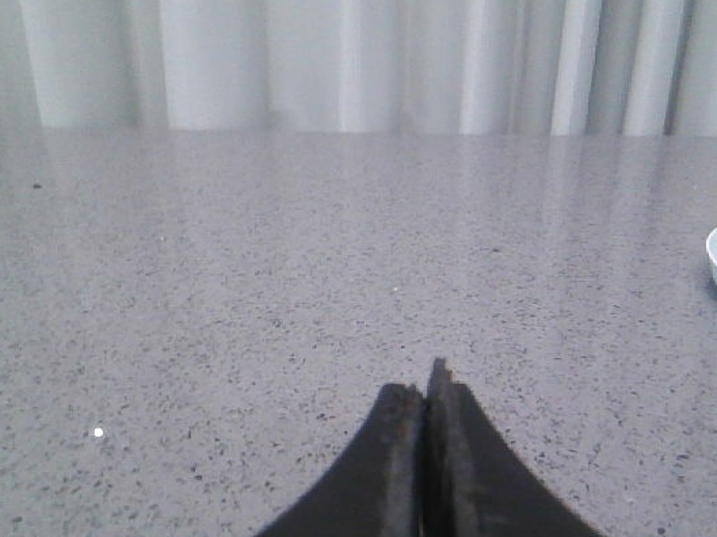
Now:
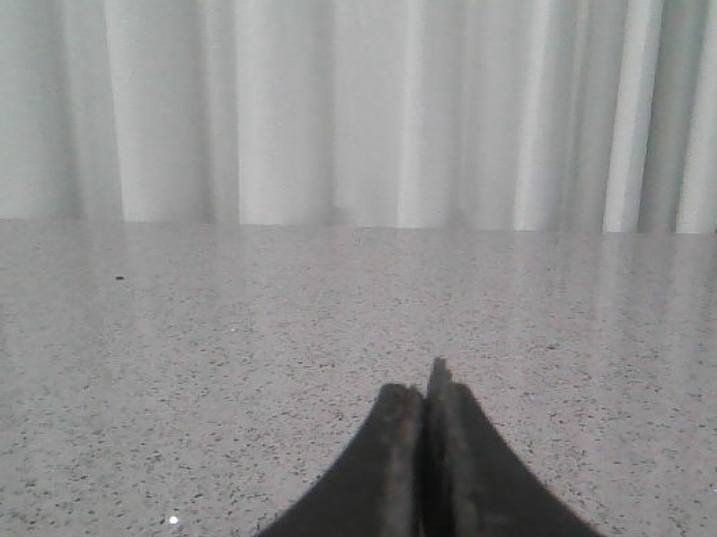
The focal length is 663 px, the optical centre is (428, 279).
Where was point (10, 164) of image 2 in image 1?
out of view
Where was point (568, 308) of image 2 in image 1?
[514, 211]
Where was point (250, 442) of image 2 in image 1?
[180, 352]
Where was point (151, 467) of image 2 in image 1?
[73, 380]
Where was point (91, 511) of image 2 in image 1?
[8, 427]
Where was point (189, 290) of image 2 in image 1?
[113, 199]
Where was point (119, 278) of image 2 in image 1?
[37, 186]
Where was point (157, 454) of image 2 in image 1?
[80, 367]
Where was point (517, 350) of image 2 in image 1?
[461, 253]
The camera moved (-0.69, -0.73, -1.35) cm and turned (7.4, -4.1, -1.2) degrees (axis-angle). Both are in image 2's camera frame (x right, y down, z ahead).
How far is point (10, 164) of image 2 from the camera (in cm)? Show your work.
Same point in image 1: out of view, so can't triangulate
Estimated depth ≈ 72.6 cm
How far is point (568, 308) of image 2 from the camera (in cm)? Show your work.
Same point in image 1: (514, 211)
Lens distortion: small
Corrected for the turn = (514, 211) rotated by (-7.4, 4.1, 1.2) degrees = (563, 299)
Shift in y = 299 − 308 = -9 px, too small to triangulate
Estimated depth ≈ 50.5 cm
